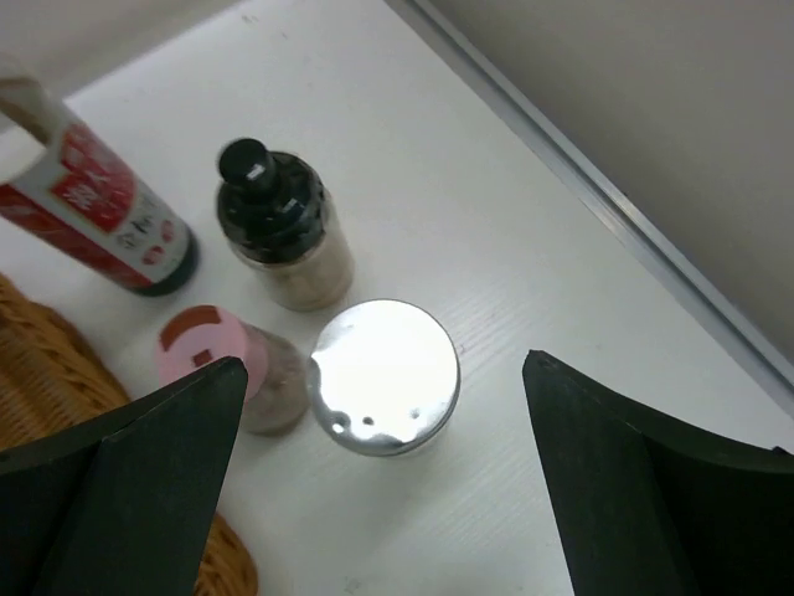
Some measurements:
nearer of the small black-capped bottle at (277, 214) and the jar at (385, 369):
jar
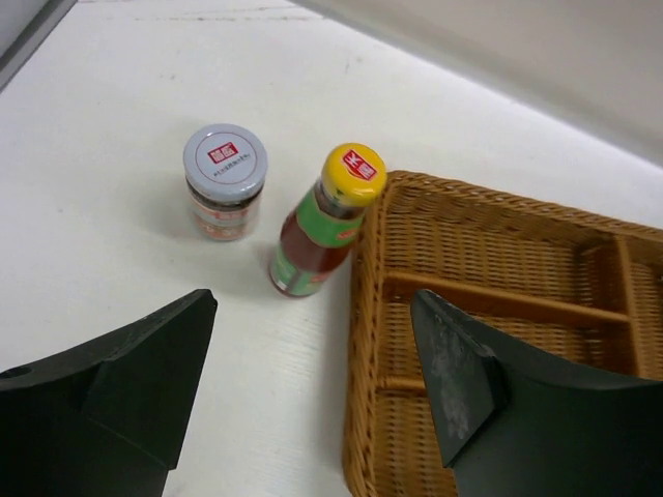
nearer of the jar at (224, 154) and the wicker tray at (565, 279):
jar
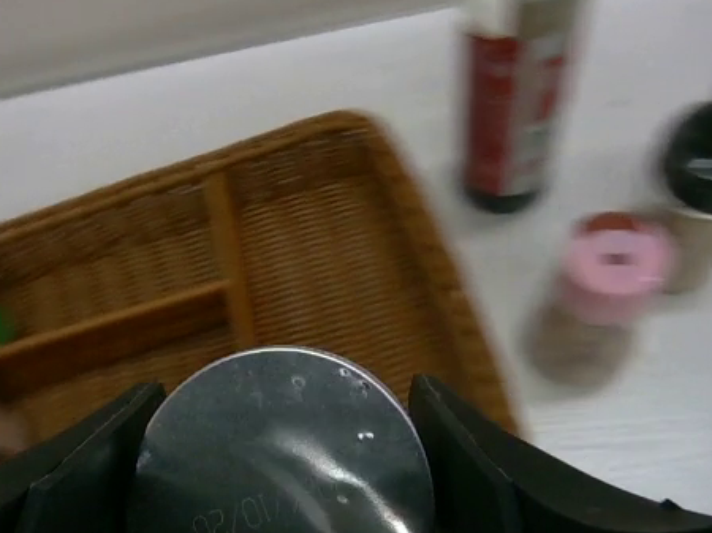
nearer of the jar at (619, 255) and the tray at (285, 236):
jar
